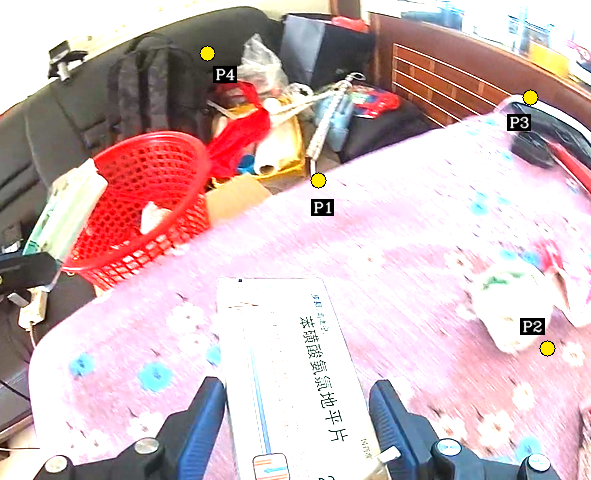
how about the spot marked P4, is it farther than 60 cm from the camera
Yes.
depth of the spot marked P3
Around 58.1 cm.
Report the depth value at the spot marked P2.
Around 18.4 cm.
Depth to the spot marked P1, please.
Around 33.1 cm.
